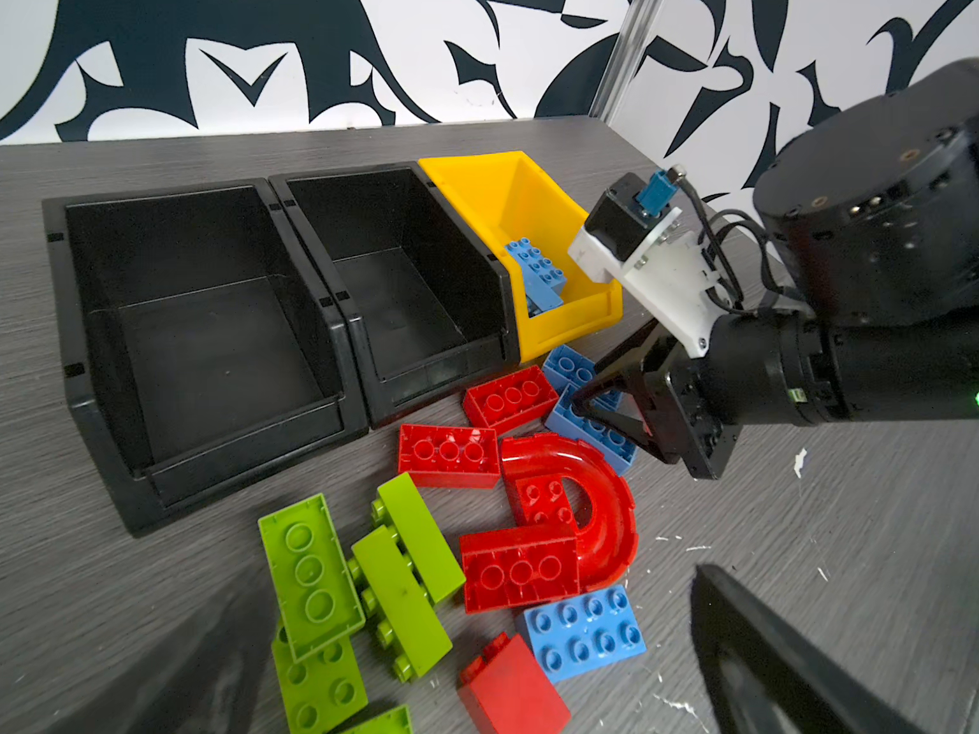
Would nudging the green bricks seen at <311, 573> a little to the right in the camera's view make the gap between the green bricks seen at <311, 573> and the gripper larger or smaller? smaller
Someone who gets it wrong says the blue brick seen at <585, 629> is on which side of the gripper in the camera view, right or left? left
For an arm entering from the left edge of the camera's view, which of the red arch seen at <598, 500> or the green bricks seen at <311, 573> is first in line? the green bricks
If someone crossed the red arch seen at <598, 500> over to the gripper's opposite side, would it move left or right as seen by the camera? left
If the gripper's shell got scuffed by the blue brick seen at <585, 629>, which side, right or left in the camera's view, would the scuff most likely be on? right
